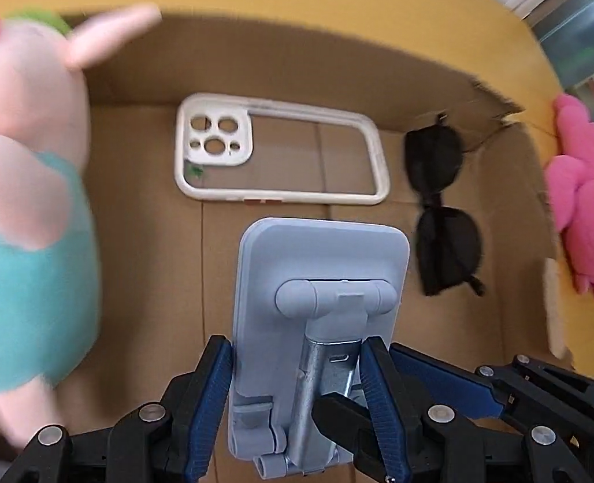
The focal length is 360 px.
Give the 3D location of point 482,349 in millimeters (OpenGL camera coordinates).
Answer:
(158, -91, -263)

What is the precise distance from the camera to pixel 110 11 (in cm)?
13.9

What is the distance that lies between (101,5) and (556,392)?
0.414 metres

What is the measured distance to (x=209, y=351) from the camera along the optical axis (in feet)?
0.357

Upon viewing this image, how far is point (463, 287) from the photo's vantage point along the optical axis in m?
0.270

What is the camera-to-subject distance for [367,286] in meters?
0.120

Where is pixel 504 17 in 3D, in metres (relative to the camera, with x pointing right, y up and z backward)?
(0.439, 0.479, -0.545)

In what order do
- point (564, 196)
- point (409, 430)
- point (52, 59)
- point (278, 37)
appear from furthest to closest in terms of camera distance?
point (564, 196) → point (278, 37) → point (52, 59) → point (409, 430)

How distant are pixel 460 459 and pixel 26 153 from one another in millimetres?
147

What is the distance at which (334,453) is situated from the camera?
13.3 cm

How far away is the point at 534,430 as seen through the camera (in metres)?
0.064

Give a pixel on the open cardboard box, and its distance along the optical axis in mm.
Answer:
(502, 108), 261 mm

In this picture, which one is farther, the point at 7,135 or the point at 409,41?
the point at 409,41

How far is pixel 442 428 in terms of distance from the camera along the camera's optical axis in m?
0.070

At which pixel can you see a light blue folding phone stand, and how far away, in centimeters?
[320,316], 11.4 centimeters

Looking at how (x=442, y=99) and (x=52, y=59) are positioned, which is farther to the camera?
(x=442, y=99)

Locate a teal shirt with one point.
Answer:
[7,307]

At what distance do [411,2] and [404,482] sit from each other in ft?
1.733

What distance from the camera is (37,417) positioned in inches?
3.61

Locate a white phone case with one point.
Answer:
(279, 148)

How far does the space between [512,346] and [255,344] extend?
257mm
